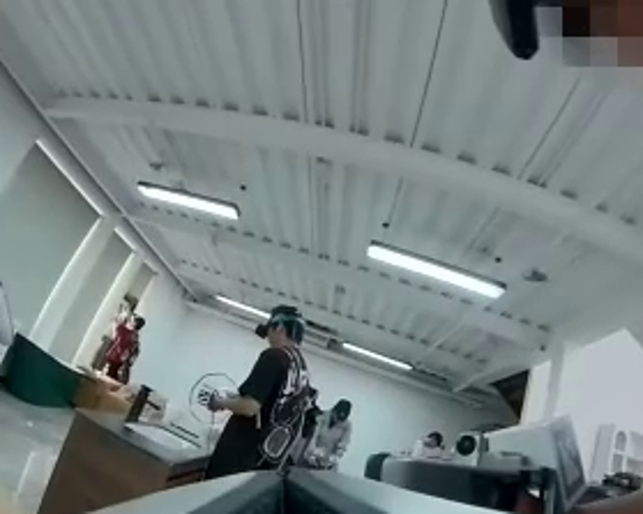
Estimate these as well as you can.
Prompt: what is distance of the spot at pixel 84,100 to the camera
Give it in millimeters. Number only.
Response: 2783

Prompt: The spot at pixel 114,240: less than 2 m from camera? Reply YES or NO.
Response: NO

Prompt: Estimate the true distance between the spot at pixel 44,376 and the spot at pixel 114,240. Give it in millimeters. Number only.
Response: 2384

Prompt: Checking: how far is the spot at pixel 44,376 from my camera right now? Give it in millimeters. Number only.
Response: 3124

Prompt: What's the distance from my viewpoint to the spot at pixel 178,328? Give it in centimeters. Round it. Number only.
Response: 508

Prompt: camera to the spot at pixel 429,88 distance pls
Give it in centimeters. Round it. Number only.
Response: 196

